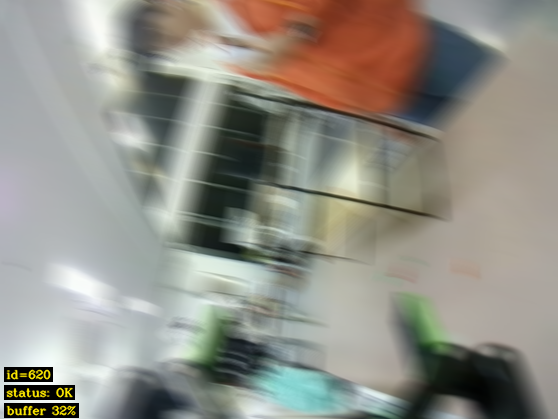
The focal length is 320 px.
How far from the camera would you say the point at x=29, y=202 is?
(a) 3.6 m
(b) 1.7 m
b

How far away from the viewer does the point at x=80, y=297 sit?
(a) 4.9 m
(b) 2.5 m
b

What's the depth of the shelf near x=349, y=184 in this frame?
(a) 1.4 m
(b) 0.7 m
b

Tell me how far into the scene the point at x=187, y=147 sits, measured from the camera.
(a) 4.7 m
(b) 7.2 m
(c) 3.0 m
a

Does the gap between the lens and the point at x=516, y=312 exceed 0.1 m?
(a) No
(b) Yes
b

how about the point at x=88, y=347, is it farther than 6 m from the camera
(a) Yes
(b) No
b

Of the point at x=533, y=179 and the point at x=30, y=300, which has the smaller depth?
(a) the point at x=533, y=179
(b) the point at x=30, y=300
a

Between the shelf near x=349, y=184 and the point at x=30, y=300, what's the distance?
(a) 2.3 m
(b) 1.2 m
a

